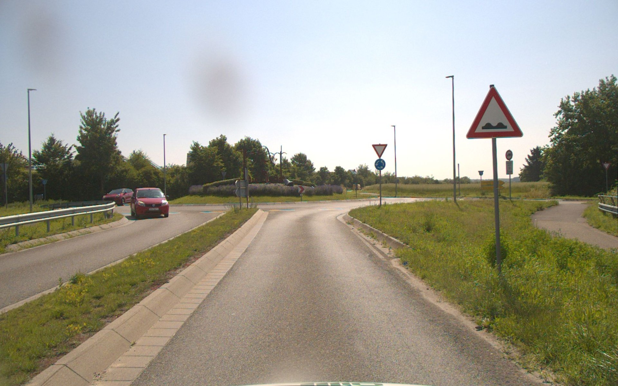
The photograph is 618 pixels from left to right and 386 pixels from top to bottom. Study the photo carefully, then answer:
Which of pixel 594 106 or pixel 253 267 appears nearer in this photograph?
pixel 253 267

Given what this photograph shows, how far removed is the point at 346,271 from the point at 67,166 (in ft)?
202

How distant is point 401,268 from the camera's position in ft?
27.1

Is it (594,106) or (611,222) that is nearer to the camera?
(611,222)

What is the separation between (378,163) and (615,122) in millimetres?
42528

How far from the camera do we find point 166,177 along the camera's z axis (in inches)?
3099

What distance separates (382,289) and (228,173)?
73135 millimetres

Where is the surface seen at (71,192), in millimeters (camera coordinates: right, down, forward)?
(-29124, 326, 62392)

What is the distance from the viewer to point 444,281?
7028 millimetres

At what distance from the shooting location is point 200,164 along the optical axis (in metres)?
74.8

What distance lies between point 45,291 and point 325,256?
17.5 feet

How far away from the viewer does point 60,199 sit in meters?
60.6

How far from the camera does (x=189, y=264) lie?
25.9ft

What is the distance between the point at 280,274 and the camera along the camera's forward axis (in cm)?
782

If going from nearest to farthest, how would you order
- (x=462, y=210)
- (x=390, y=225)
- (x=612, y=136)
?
(x=390, y=225) → (x=462, y=210) → (x=612, y=136)

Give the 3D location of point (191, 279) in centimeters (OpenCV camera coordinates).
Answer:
(-168, 117, 712)

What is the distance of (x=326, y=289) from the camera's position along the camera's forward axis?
6479mm

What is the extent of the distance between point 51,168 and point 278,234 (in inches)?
2100

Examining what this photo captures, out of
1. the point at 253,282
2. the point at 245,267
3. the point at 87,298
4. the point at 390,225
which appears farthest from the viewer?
the point at 390,225

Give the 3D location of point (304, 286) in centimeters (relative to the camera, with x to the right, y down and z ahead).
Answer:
(-12, 119, 670)

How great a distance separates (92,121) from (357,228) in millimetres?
54539

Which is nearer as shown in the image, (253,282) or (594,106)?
(253,282)

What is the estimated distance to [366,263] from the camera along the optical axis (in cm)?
924
